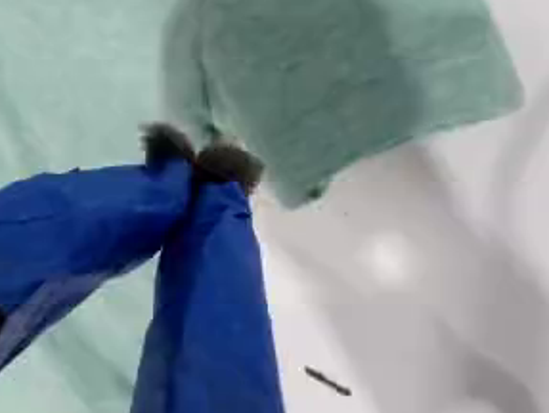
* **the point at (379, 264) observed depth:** 27.3 cm
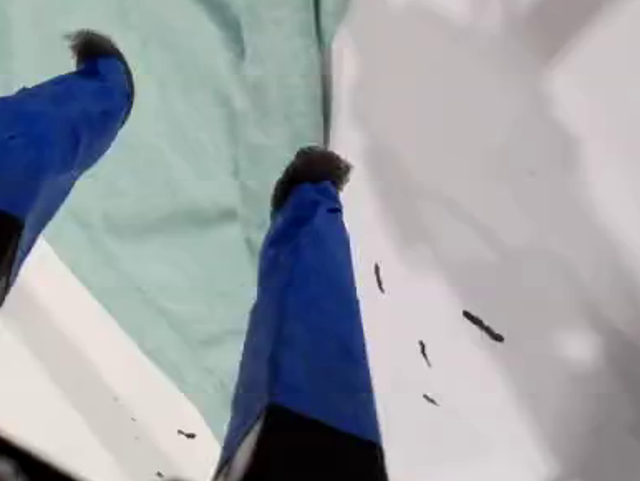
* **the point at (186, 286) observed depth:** 34.8 cm
